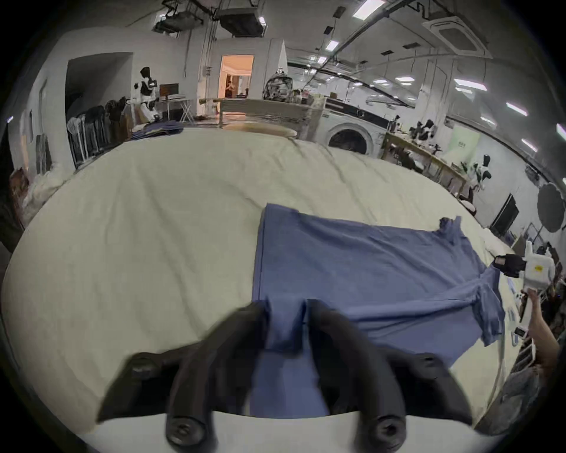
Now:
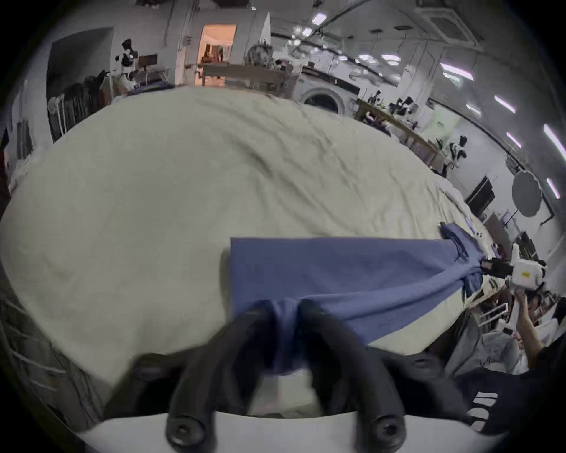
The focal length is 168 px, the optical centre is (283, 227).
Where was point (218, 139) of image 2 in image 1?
[215, 300]
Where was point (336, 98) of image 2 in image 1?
[364, 134]
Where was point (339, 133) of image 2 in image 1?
[387, 209]
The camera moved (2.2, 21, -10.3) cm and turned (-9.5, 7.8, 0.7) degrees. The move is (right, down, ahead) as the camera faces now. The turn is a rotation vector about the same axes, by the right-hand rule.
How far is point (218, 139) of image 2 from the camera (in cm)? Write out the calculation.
In image 1: (215, 300)
Lens distortion: too large to triangulate
Estimated depth ~ 26.3 cm
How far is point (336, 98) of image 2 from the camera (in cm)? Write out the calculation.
In image 1: (364, 134)
Lens distortion: too large to triangulate
Estimated depth ~ 121.6 cm
